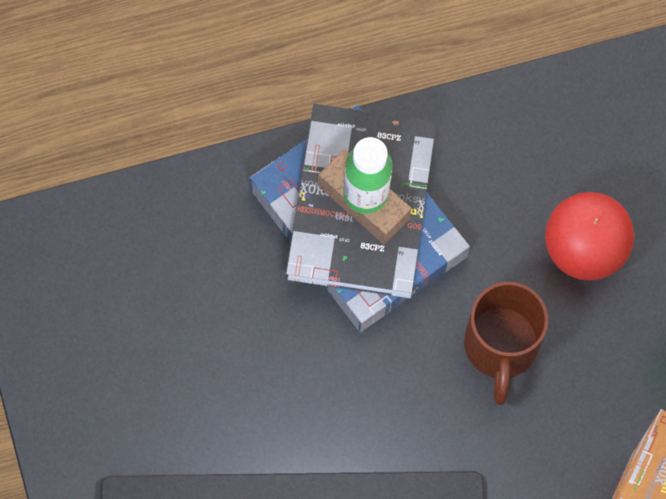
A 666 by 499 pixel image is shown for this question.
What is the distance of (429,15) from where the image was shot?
334.9 cm

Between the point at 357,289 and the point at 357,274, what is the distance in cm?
2.0

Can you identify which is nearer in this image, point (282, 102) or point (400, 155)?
point (400, 155)

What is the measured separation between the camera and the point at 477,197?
2.305 metres

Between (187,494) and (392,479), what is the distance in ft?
0.628

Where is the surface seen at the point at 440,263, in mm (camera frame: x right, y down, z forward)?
(103, 13, 2247)

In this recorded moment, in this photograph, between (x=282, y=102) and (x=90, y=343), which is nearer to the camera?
(x=90, y=343)

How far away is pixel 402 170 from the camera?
7.399ft

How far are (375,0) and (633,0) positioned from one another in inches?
14.47

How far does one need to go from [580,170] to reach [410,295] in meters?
0.225

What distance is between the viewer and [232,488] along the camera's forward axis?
7.204 feet

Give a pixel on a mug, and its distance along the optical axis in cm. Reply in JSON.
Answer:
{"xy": [505, 333], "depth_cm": 225.8}

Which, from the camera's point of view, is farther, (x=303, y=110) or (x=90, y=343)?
(x=303, y=110)

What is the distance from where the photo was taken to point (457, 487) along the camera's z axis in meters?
2.202

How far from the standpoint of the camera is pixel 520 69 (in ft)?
7.705

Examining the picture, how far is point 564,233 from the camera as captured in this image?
222.3 centimetres

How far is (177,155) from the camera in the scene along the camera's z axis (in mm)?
2310

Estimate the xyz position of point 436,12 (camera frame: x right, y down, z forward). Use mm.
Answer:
(147, -337, 3351)

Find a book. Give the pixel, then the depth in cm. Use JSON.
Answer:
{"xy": [337, 233], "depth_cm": 223.4}
